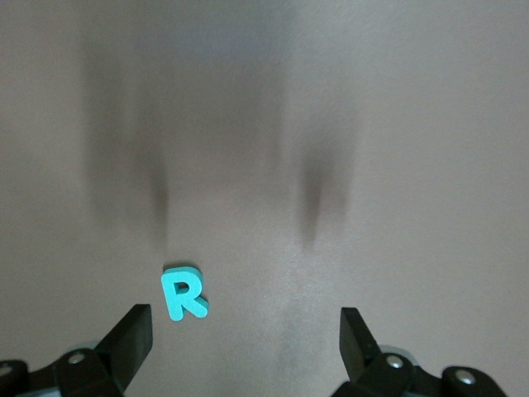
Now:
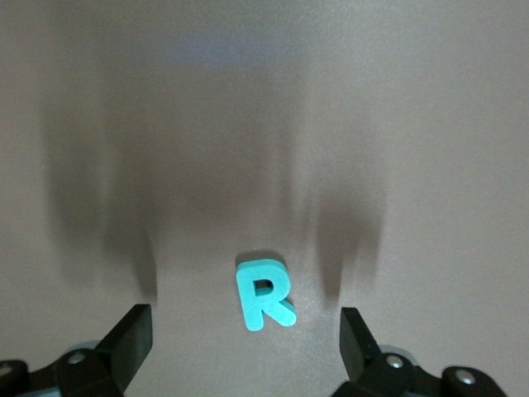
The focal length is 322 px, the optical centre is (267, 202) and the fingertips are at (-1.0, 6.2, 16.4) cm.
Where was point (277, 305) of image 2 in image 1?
[192, 301]
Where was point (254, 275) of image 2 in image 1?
[175, 279]
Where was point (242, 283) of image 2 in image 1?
[166, 284]
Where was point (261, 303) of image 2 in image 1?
[180, 299]
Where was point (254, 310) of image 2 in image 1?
[175, 305]
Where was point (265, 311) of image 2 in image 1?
[184, 305]
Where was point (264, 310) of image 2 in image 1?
[183, 305]
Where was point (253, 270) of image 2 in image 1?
[174, 274]
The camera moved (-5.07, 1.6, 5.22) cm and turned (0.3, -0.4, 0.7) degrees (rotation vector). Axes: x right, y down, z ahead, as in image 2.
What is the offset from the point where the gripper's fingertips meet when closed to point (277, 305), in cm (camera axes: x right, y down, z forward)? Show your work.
In image 1: (192, 301)
Lens distortion: small
Without the rotation = (192, 301) rotated by (-0.3, 0.4, -0.7) degrees = (195, 304)
Parallax in x = 195 - 277 = -82 px
Pixels from centre = 195 - 267 = -72 px
Depth = (focal length × move right - pixels from centre × move ahead) / parallax = (322 × (-5.07) - (-72) × 5.22) / (-82) = (-1632.54 - (-375.84)) / (-82) = -1256.7 / (-82) = 15.3 cm
Right of the camera = (x - centre x) × depth / focal length = (277 - 267) × 15.3 / 322 = 0.5 cm
Down from the camera = (y - centre y) × depth / focal length = (305 - 202) × 15.3 / 322 = 4.9 cm
From the fingertips = (right, down, depth) - fingertips = (0.5, 4.9, 15.3) - (-1.0, 6.2, 16.4) = (1.5, -1.3, -1.1) cm
Between the fingers? maybe
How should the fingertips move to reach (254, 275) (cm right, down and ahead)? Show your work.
In image 1: (175, 279)
Lens distortion: small
Without the rotation = (175, 279) rotated by (-0.3, 0.4, -0.7) degrees = (178, 282)
Parallax in x = 178 - 254 = -76 px
Pixels from centre = 178 - 267 = -89 px
Depth = (focal length × move right - pixels from centre × move ahead) / parallax = (322 × (-5.07) - (-89) × 5.22) / (-76) = (-1632.54 - (-464.58)) / (-76) = -1167.96 / (-76) = 15.4 cm
Right of the camera = (x - centre x) × depth / focal length = (254 - 267) × 15.4 / 322 = -0.6 cm
Down from the camera = (y - centre y) × depth / focal length = (275 - 202) × 15.4 / 322 = 3.5 cm
From the fingertips = (right, down, depth) - fingertips = (-0.6, 3.5, 15.4) - (-1.0, 6.2, 16.4) = (0.4, -2.7, -1.0) cm
Between the fingers? no
